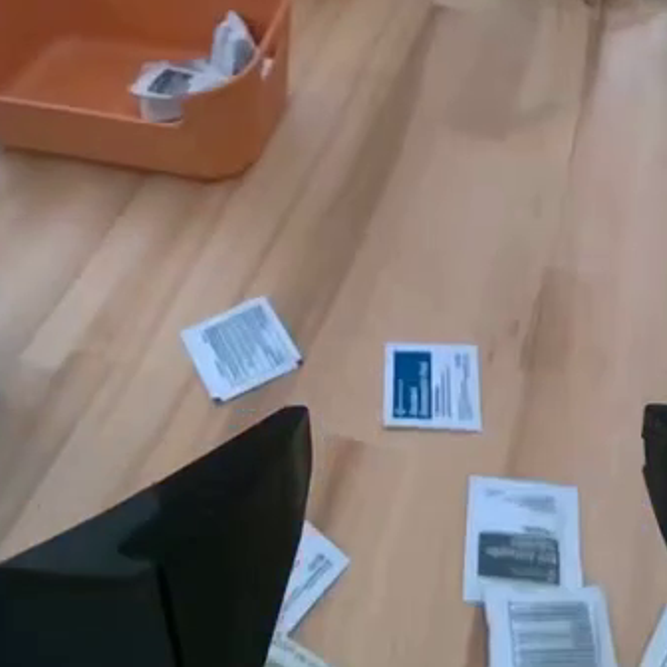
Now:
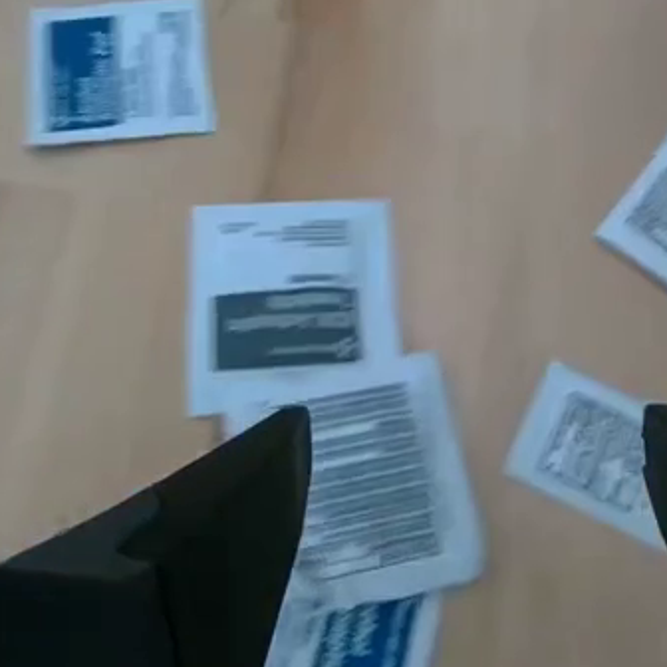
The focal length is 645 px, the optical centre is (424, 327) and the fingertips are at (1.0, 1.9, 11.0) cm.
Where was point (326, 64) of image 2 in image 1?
[546, 399]
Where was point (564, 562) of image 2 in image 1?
out of view
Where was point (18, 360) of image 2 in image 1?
[372, 550]
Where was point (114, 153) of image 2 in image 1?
[428, 436]
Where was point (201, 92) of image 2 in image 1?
[476, 406]
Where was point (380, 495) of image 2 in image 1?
out of view
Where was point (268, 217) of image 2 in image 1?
[511, 489]
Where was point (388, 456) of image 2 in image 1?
[575, 647]
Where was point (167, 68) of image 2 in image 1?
[458, 389]
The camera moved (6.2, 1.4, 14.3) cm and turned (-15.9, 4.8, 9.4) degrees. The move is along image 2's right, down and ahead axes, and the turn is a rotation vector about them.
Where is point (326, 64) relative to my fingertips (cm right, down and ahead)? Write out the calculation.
In image 1: (546, 399)
Lens distortion: small
Without the rotation = (546, 399) rotated by (15.9, -4.8, -9.4) degrees = (487, 203)
Shift in x = 487 - 326 = 161 px
Pixels from centre = 487 - 424 = 63 px
Depth = (focal length · move right - pixels from centre · move ahead) / shift = (645 · 6.2 - 63 · 14.3) / 161 = (3999 - 900.9) / 161 = 3098.1 / 161 = 19.2 cm
Right of the camera = (x - centre x) · depth / focal length = (326 - 424) · 19.2 / 645 = -2.9 cm
Down from the camera = (y - centre y) · depth / focal length = (64 - 327) · 19.2 / 645 = -7.8 cm
Offset = (right, down, depth) - fingertips = (-2.9, -7.8, 19.2) - (1.0, 1.9, 11.0) = (-3.9, -9.7, 8.2) cm
If I closed now, would that point be between the fingertips? no
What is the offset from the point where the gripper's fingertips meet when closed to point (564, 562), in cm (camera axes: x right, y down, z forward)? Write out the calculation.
In image 1: out of view, so can't triangulate
Estimated depth ≈ 15.1 cm
Right of the camera = (x - centre x) · depth / focal length = (564 - 424) · 15.1 / 645 = 3.3 cm
Down from the camera = (y - centre y) · depth / focal length = (562 - 327) · 15.1 / 645 = 5.5 cm
Offset = (right, down, depth) - fingertips = (3.3, 5.5, 15.1) - (1.0, 1.9, 11.0) = (2.3, 3.6, 4.1) cm
If I closed now, would that point be between the fingertips? no
